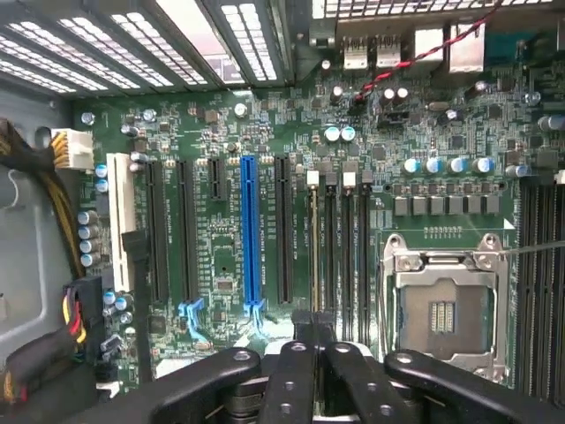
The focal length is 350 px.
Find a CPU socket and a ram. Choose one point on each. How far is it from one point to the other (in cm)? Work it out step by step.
CPU socket: at (445, 309), depth ≈ 21.1 cm
Ram: at (313, 247), depth ≈ 21.7 cm
Gap in the image plane ≈ 8.8 cm
Depth gap = 21.7 - 21.1 = 0.6 cm
Total distance = sqrt(gap in the image plane^2 + depth gap^2) = sqrt(8.8^2 + 0.6^2) = 8.8 cm
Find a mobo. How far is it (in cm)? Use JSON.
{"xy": [221, 264], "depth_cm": 22.5}
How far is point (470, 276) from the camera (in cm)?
20.5
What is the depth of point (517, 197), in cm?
20.5
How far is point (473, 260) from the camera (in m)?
0.206
